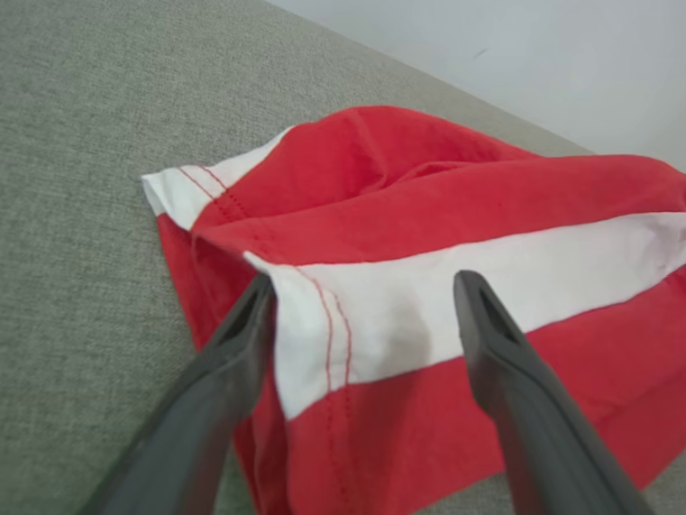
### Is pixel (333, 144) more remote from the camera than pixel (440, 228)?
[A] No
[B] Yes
[B] Yes

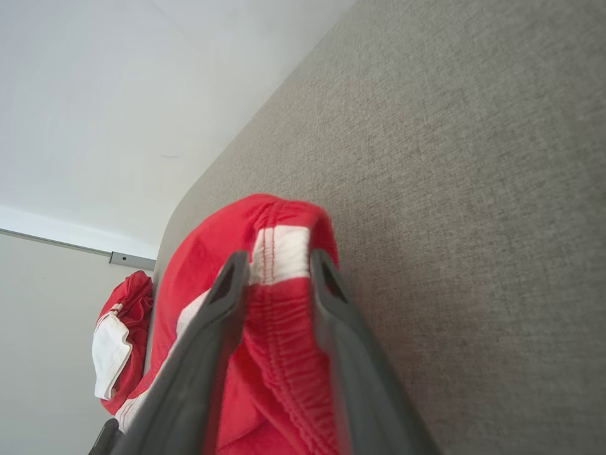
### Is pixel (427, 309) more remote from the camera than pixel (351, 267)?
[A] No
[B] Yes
[A] No

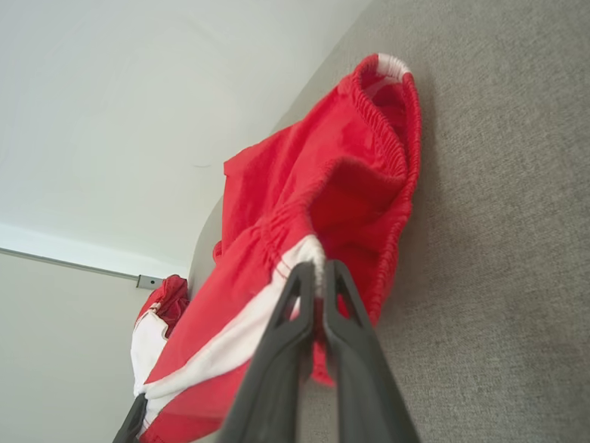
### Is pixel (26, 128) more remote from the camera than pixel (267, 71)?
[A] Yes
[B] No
[A] Yes

